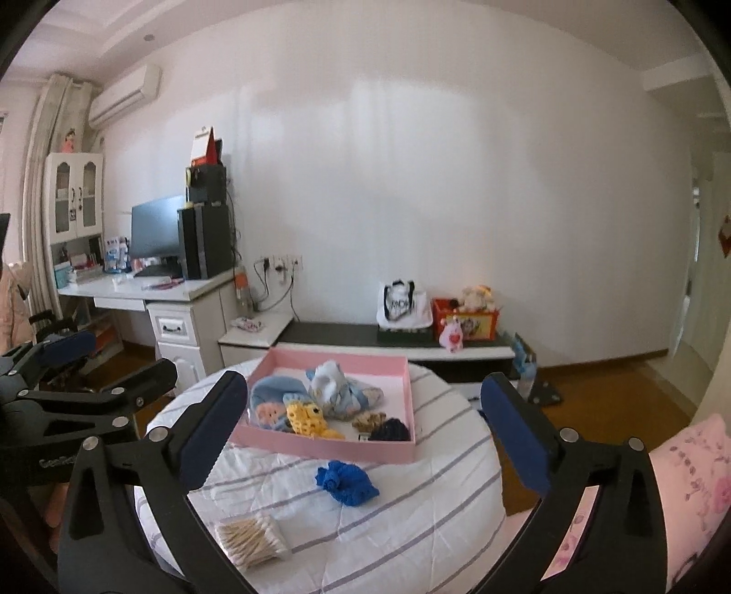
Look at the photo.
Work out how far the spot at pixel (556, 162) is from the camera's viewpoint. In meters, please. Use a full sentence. The distance between the lens and the spot at pixel (556, 162) is 1.27 m.
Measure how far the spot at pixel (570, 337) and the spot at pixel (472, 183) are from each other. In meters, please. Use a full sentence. The Euclidean distance from the spot at pixel (570, 337) to the spot at pixel (472, 183) measures 1.30 m.
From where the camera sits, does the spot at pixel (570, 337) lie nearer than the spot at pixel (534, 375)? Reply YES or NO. NO.
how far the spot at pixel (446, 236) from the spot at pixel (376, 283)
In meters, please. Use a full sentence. distance from the spot at pixel (446, 236) to the spot at pixel (376, 283) is roughly 0.47 m
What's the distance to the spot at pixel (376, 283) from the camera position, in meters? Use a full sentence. From the lens, the spot at pixel (376, 283) is about 1.59 m away.
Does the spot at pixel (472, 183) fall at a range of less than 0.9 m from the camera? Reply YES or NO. NO.
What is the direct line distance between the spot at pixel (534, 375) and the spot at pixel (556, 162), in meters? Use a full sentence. The direct distance between the spot at pixel (534, 375) and the spot at pixel (556, 162) works out to 1.27 m.
